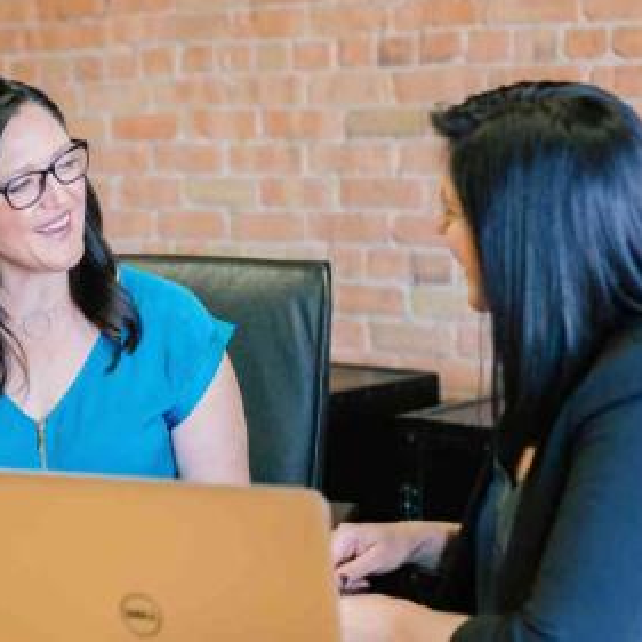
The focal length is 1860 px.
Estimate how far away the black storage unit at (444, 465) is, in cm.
313.3
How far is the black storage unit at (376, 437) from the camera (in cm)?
340.8
